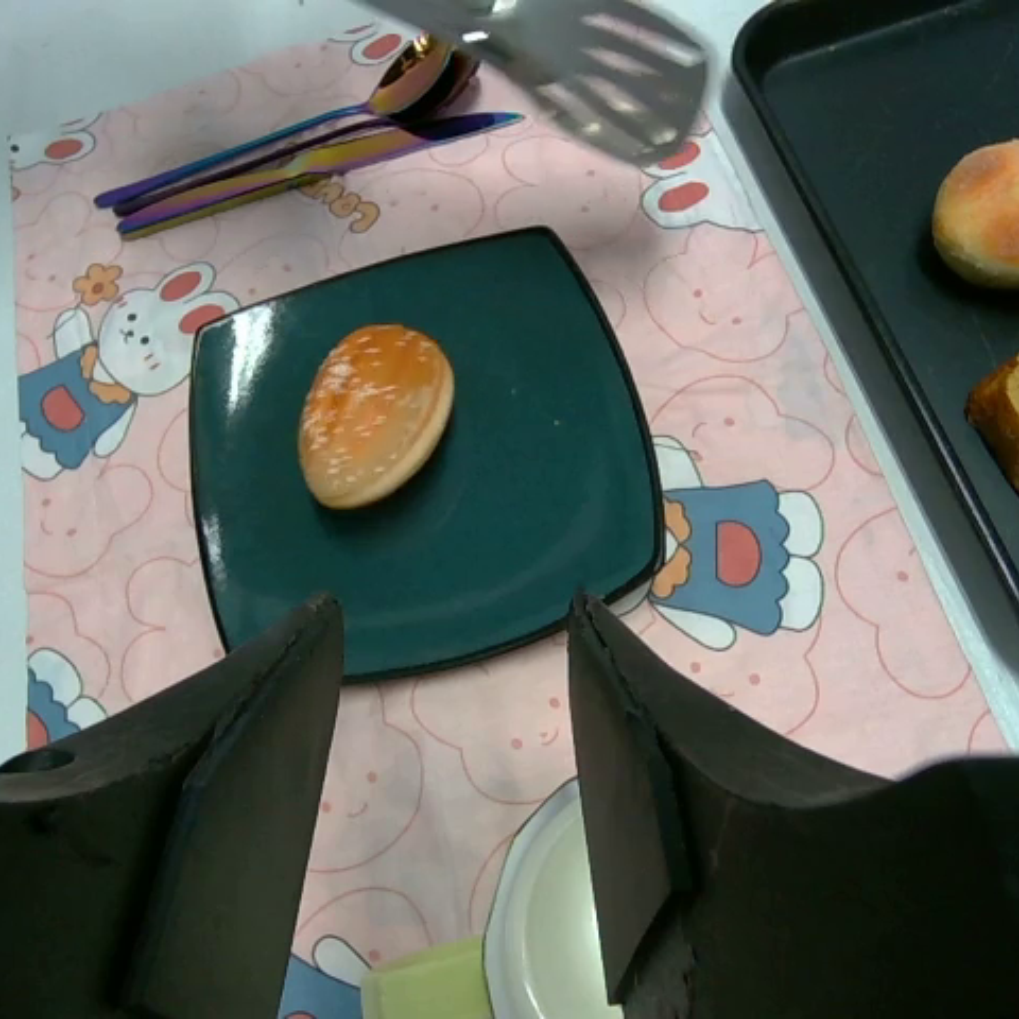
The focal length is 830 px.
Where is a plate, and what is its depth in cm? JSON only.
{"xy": [533, 504], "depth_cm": 32.6}
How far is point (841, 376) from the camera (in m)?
0.34
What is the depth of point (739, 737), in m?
0.08
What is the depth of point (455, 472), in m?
0.34
